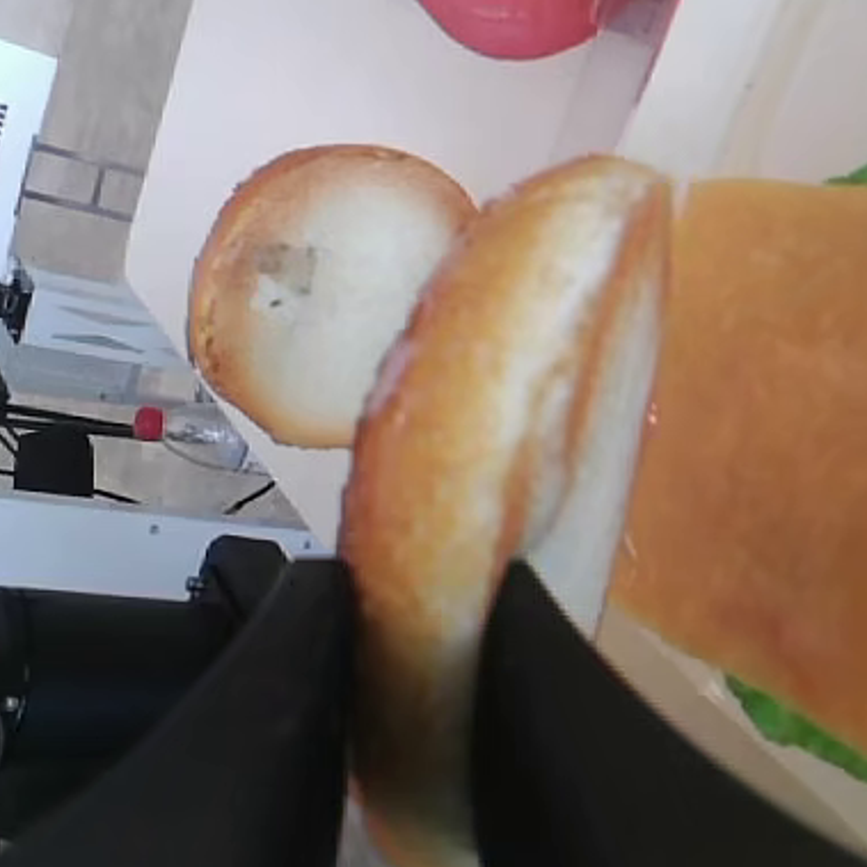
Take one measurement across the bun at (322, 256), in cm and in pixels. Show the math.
Real span ~ 8.6 cm
Edges: (240, 411), (381, 149)
Apparent span = sqrt((381 - 240)**2 + (411 - 149)**2) = 298 px
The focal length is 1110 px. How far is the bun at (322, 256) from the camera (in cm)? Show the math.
Depth = focal length * real span / apparent span = 1110 * 8.6 / 298 = 32.0 cm
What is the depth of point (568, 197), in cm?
12.0
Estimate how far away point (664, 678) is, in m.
0.275
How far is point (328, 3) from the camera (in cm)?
51.0
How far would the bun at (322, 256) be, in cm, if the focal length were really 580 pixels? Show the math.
Depth = focal length * real span / apparent span = 580 * 8.6 / 298 = 16.7 cm
